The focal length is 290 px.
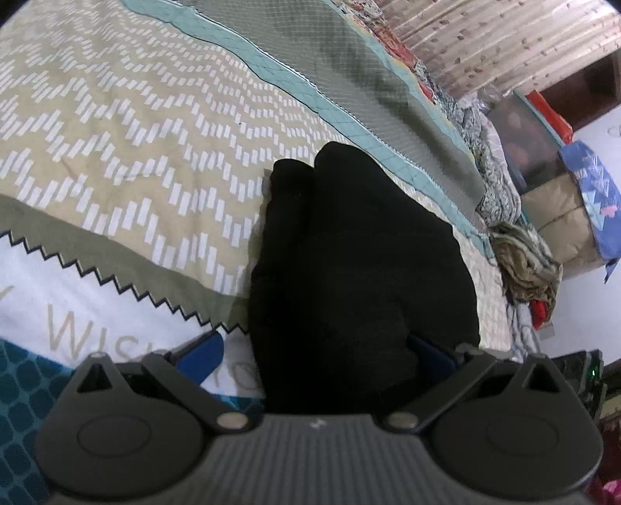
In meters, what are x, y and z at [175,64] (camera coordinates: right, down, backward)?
(-0.125, -0.176, -0.185)

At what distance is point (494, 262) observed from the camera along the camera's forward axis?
2.304 feet

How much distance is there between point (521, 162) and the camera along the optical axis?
3.341 feet

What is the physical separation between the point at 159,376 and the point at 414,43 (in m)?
1.521

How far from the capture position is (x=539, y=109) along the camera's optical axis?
3.169ft

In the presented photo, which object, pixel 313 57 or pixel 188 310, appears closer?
pixel 188 310

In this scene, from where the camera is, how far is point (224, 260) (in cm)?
15.5

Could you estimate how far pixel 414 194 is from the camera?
0.460m

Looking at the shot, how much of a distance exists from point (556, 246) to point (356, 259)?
3.398 feet

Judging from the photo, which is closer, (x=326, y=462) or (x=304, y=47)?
(x=326, y=462)

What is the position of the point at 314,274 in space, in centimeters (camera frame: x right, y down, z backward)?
(-0.2, 0.4, -14.4)

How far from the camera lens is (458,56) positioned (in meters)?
1.029

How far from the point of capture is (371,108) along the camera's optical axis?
0.522m

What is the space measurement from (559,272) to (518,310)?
171mm

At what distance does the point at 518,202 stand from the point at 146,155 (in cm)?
119.7

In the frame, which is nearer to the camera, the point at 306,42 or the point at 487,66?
the point at 306,42

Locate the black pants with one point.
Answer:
(357, 264)

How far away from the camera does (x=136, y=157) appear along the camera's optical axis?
132mm
